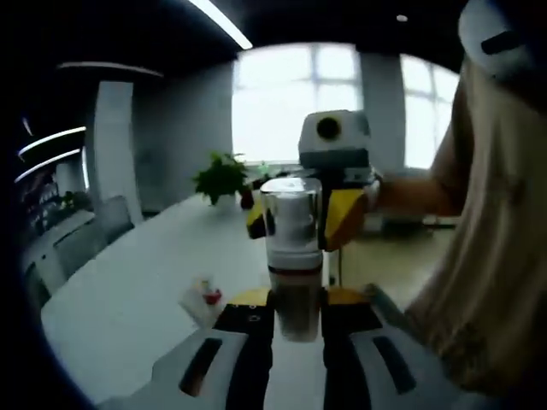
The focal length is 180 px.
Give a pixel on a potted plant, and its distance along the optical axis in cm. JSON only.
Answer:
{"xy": [220, 178], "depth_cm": 95.9}

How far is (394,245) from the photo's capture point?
1979 millimetres

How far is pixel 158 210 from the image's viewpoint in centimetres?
263.9

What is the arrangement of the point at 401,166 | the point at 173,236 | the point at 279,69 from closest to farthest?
the point at 173,236 < the point at 279,69 < the point at 401,166

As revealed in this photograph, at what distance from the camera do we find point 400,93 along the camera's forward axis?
1700mm

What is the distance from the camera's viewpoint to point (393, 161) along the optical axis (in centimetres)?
205.7

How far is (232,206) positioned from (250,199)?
0.128m

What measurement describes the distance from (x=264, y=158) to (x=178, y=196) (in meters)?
1.577

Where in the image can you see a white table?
[119,299]

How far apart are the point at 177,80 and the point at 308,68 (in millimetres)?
2019

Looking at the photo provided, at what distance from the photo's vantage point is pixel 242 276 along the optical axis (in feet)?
1.778

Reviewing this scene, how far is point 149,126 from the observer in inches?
83.31

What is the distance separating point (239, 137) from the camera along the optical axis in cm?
221.5

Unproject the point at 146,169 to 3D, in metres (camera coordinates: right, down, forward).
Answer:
(-2.517, -0.709, 2.363)

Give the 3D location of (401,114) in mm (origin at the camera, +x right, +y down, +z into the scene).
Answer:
(1443, -1260, 1811)

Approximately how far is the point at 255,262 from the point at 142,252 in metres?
0.566

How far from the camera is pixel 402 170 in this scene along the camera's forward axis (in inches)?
81.75

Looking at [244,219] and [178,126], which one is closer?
[244,219]

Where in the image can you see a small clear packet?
(201,301)

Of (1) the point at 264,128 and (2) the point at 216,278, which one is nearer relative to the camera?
(2) the point at 216,278
